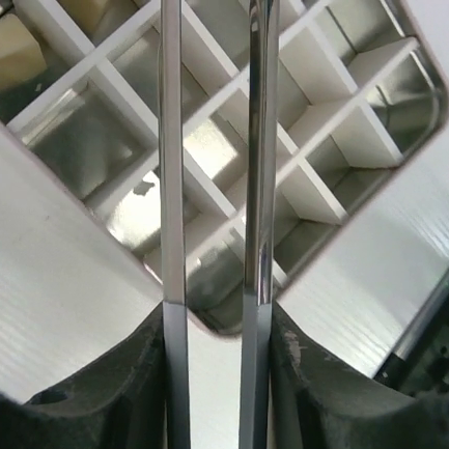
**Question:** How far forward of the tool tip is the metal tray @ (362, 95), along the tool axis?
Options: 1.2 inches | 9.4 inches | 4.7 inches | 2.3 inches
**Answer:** 4.7 inches

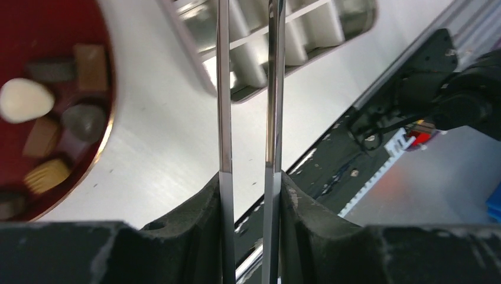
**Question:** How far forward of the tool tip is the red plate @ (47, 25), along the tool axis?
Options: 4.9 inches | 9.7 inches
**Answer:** 4.9 inches

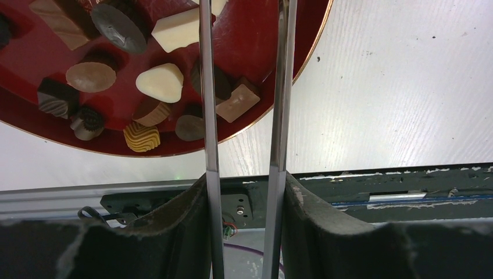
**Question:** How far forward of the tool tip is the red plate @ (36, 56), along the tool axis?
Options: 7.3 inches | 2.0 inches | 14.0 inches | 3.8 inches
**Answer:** 3.8 inches

